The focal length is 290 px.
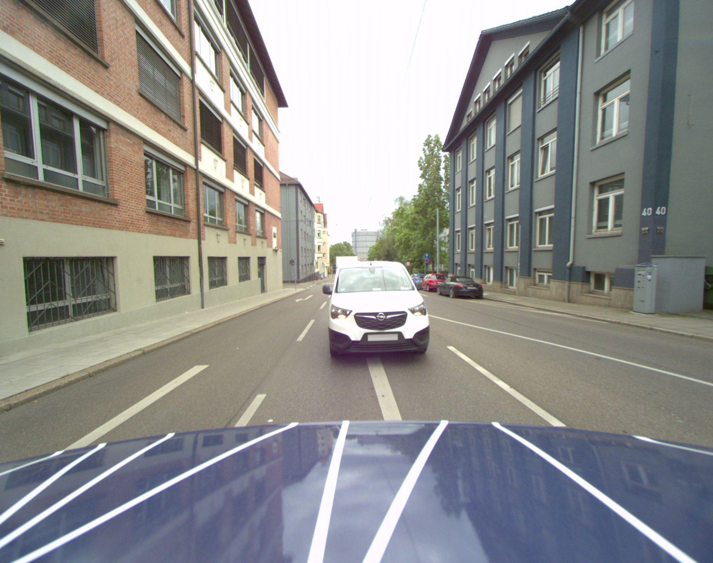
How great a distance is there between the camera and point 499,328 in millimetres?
8609

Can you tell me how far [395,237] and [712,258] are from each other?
134 feet

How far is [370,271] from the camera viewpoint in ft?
20.6

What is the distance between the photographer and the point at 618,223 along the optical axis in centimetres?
1204

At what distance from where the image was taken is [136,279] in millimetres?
8692

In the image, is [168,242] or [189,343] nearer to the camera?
[189,343]

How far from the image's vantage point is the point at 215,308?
1365cm

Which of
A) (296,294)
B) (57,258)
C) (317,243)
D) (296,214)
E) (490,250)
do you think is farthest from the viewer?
(317,243)

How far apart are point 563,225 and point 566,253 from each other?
133 cm

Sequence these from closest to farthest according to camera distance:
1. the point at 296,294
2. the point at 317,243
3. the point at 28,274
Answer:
the point at 28,274, the point at 296,294, the point at 317,243

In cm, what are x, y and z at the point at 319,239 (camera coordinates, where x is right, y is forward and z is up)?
(-853, 6520, 941)

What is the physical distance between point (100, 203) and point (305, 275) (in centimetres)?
3654

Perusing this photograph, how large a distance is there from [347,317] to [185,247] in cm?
966

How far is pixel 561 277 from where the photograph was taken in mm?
14431

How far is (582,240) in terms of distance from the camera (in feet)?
43.8

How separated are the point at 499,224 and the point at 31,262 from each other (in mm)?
21984

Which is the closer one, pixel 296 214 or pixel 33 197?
pixel 33 197

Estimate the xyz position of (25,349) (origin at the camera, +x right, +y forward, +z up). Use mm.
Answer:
(-6654, 5617, -1353)

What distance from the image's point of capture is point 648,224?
33.9 ft

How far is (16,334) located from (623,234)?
18.1 m

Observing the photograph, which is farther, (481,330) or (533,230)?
(533,230)

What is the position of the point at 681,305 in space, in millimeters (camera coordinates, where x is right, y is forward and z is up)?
(10355, 9770, -774)

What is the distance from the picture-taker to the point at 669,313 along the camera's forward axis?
9.81m
